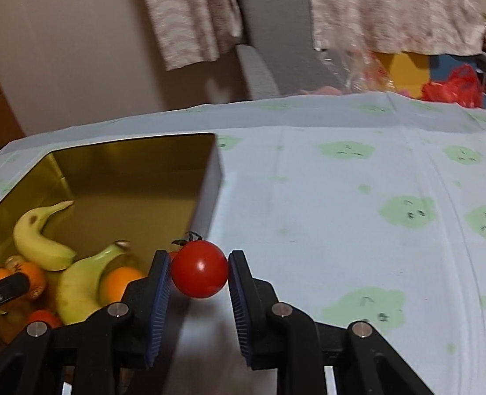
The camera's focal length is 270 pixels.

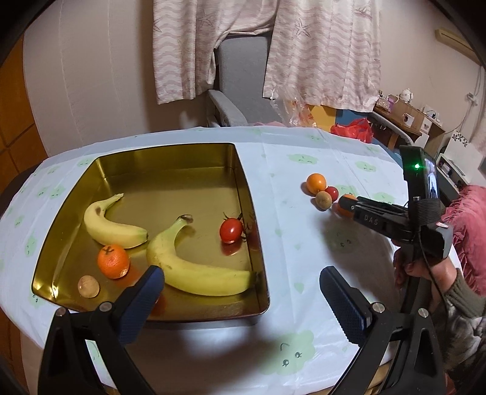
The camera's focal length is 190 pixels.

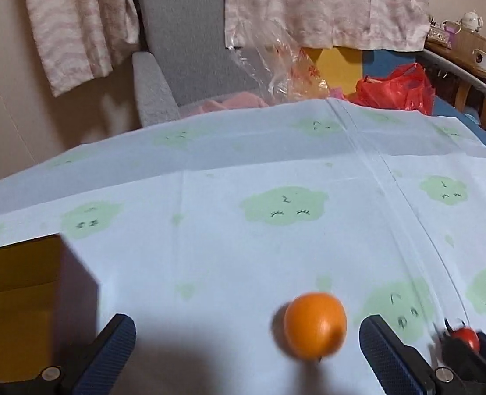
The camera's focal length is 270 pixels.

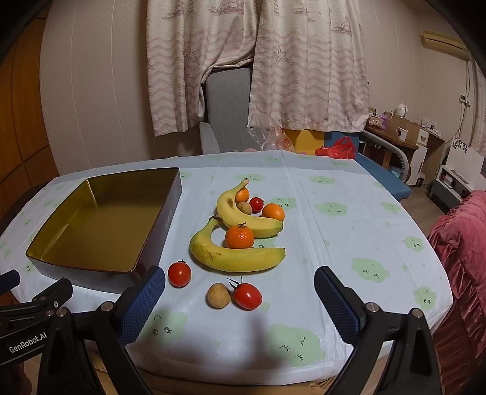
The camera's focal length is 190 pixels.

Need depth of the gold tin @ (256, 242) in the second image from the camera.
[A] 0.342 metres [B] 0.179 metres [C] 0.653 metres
[B]
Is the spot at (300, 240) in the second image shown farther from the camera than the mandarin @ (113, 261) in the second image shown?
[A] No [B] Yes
[B]
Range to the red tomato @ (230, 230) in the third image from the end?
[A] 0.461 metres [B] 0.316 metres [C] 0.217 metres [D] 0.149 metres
[C]
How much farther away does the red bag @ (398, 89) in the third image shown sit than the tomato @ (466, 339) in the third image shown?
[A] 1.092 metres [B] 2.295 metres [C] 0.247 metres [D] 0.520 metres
[D]
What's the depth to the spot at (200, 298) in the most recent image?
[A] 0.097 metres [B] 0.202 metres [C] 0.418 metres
[B]
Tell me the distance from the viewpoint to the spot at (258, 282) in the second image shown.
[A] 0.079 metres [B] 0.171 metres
[B]
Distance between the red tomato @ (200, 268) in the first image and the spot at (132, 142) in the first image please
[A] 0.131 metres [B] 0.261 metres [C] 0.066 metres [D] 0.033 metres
[B]
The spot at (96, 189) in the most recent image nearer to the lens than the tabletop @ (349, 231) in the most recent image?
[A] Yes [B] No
[B]
